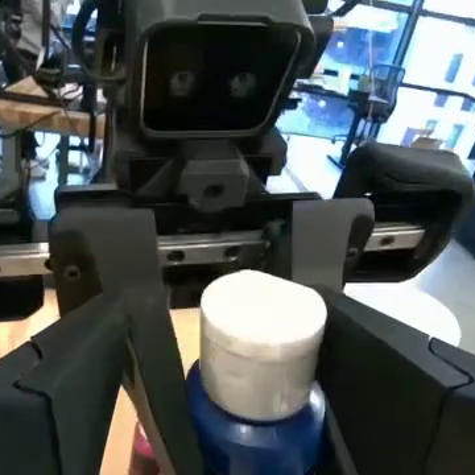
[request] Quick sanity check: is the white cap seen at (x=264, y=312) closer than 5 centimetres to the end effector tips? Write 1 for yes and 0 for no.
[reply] 1
